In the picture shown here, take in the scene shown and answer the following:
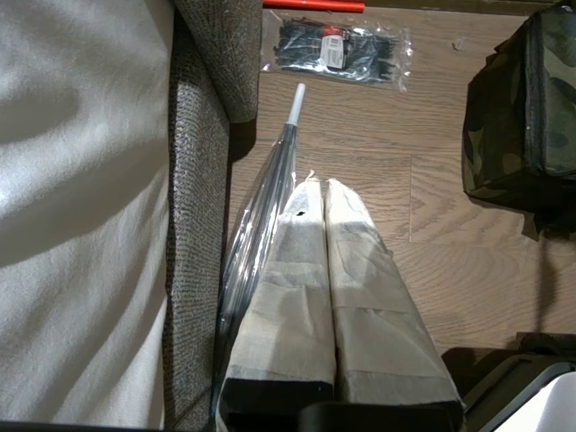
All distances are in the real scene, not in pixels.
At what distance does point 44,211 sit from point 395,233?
558 millimetres

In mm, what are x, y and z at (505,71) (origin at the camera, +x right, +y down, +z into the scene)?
(273, -182, 556)

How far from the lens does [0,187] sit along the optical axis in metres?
0.136

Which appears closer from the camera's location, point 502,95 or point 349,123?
point 502,95

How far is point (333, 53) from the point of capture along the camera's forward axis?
2.270ft

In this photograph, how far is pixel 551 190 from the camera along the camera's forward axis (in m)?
0.541

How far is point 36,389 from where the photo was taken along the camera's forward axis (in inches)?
6.18

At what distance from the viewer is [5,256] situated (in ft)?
0.467

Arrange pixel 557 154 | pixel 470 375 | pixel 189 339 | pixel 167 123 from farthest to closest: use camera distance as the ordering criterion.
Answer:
pixel 470 375, pixel 557 154, pixel 189 339, pixel 167 123

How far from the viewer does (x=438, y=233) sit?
2.154 feet

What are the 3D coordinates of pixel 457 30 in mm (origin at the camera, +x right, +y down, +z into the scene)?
(267, -295, 698)

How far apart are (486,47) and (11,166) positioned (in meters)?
0.730

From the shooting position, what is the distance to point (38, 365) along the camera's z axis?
157 millimetres

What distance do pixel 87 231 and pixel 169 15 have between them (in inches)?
7.09

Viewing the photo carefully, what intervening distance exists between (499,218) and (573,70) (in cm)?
23.3

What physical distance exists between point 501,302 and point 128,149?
595 millimetres

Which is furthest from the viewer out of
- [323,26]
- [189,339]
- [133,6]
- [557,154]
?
[323,26]

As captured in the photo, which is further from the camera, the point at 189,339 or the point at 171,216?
the point at 189,339

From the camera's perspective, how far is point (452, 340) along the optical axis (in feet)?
2.087

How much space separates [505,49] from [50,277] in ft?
1.950

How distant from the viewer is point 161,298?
0.296 metres

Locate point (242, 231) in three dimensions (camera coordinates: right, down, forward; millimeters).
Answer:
(-69, 25, 647)

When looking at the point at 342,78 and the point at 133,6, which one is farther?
the point at 342,78
